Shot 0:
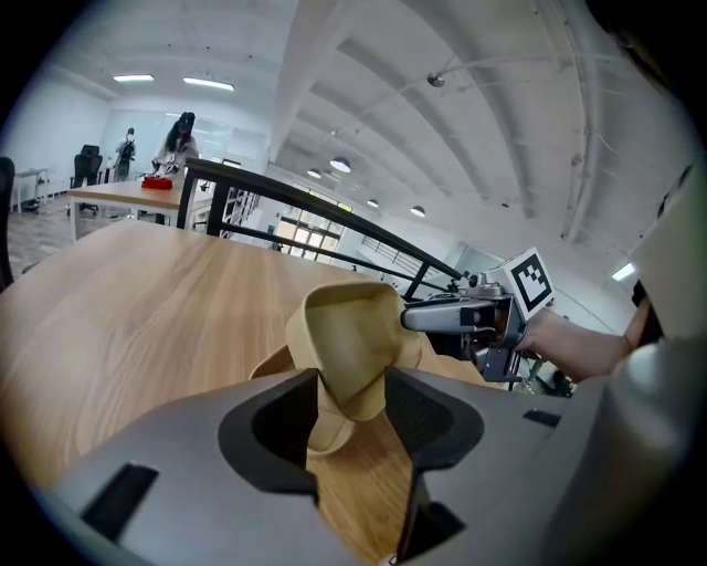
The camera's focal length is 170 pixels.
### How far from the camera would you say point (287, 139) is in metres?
It's about 4.80 meters away.

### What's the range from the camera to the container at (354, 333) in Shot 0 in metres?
The depth is 0.20 meters.

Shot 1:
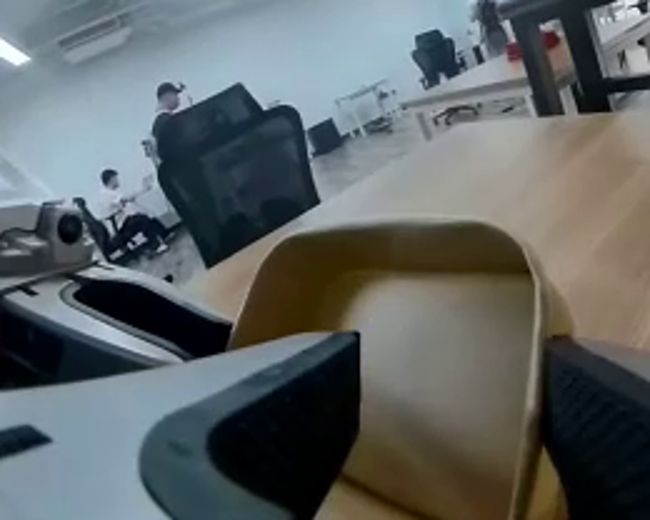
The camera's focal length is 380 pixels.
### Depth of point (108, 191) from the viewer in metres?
About 5.05 meters.

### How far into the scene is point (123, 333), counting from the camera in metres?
Around 0.18 meters.

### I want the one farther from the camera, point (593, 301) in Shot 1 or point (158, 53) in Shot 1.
The more distant is point (158, 53) in Shot 1.

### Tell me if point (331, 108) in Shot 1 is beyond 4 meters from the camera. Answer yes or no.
yes

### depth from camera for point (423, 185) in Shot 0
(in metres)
Roughly 5.27 meters.

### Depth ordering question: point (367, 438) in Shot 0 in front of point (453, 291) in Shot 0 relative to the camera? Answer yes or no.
yes

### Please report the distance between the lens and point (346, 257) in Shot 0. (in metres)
The depth is 0.99 meters.

